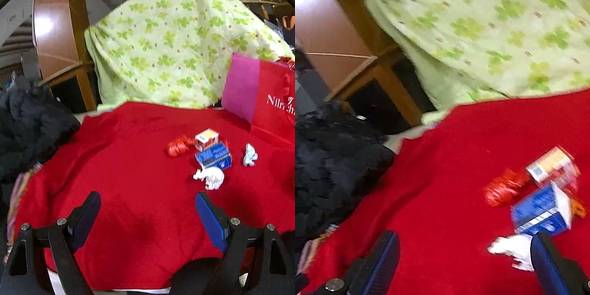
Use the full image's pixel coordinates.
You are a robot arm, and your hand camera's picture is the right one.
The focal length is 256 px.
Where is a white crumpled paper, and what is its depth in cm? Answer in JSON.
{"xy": [513, 248], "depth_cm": 37.0}
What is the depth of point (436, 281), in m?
0.45
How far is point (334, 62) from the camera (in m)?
1.12
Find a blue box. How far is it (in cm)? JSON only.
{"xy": [542, 212], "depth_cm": 37.5}
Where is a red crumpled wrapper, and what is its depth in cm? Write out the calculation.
Location: (503, 189)
Edge pixels: (488, 204), (526, 171)
Size in the image = √((526 − 488)² + (204 − 171)²) = 50 px
True size ≈ 10.4 cm
Depth = focal length × true size ÷ size in the image = 256 × 10.4 ÷ 50 = 53.2 cm
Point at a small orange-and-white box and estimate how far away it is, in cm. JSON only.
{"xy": [552, 167], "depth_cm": 45.6}
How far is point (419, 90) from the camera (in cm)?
127.2
